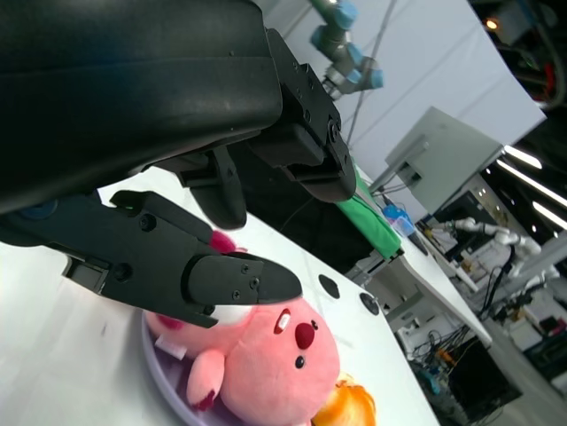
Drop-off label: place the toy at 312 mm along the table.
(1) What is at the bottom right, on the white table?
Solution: Something orange, only partly in view.
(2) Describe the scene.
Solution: A black gripper reaches over a white table, with a pink plush toy lying in a light purple dish beneath it. An orange object sits beside the toy. In the background there are a robot arm, a monitor, a green cloth and other equipment in a cluttered workspace.
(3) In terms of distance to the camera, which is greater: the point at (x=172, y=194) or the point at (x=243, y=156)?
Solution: The point at (x=243, y=156)
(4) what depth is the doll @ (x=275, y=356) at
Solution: 27.6 cm
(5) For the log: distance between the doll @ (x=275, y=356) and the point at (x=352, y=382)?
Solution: 22.3 cm
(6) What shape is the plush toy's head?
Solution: It is round.
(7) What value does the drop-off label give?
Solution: The drop-off label gives 312 mm.
